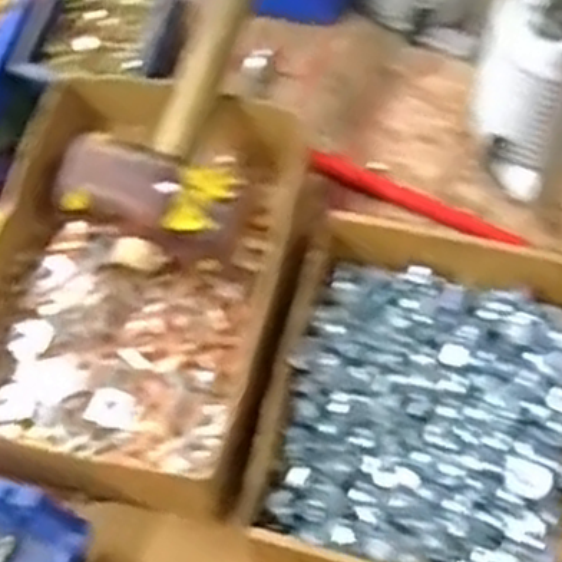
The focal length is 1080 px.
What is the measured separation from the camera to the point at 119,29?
81.6 cm

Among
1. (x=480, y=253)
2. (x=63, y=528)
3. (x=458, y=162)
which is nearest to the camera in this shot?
(x=63, y=528)

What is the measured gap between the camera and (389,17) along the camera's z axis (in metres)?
0.816

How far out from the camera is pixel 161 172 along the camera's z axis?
2.146 ft

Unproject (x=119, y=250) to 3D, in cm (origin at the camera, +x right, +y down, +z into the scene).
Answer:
(-10.4, -2.0, 68.9)

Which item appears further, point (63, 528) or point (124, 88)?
point (124, 88)

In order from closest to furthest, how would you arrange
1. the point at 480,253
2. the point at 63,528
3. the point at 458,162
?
the point at 63,528 → the point at 480,253 → the point at 458,162

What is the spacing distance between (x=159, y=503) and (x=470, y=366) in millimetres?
206

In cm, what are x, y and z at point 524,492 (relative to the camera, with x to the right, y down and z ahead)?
(13.8, 12.1, 63.5)

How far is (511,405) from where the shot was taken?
0.659 metres

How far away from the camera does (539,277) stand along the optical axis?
2.234 ft

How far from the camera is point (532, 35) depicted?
0.705m

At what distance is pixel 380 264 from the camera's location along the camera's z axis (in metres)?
0.694

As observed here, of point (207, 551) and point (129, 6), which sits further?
point (129, 6)

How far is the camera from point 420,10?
808 mm

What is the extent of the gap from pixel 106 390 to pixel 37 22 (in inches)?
11.19

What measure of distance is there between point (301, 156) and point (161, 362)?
6.25 inches

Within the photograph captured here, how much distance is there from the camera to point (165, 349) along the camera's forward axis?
0.671 metres

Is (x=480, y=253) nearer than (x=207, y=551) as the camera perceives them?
No

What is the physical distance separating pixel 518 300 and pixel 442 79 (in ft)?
0.666

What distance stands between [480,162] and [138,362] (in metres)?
0.284

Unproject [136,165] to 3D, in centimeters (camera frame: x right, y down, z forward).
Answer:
(-8.8, -7.1, 65.2)

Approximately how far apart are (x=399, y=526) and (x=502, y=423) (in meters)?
0.092
